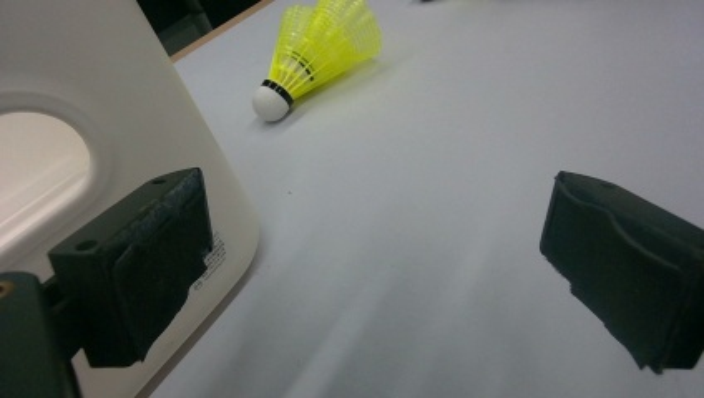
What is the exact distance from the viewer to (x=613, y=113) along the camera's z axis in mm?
194

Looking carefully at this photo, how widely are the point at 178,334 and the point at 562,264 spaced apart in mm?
139

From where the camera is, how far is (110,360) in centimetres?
6.7

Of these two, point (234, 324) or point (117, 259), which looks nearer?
point (117, 259)

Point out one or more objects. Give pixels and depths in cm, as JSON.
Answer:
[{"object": "white plastic bin", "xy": [100, 100], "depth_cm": 10.0}]

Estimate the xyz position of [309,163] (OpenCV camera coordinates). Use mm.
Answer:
(-27, -23, 227)

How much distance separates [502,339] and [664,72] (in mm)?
194

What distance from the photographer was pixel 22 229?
92 millimetres

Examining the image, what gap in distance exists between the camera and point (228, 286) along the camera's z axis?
16.1 cm

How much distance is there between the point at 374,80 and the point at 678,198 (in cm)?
20.0

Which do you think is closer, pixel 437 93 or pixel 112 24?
pixel 112 24

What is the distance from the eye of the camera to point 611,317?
7.1 cm

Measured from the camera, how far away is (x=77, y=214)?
0.328ft

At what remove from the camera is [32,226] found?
9.3 centimetres

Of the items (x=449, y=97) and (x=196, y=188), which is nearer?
(x=196, y=188)

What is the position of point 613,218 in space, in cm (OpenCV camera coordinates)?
(5.0, 0.4, 6.8)

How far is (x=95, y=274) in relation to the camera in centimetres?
6.2

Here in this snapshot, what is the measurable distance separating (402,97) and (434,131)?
5.0 cm
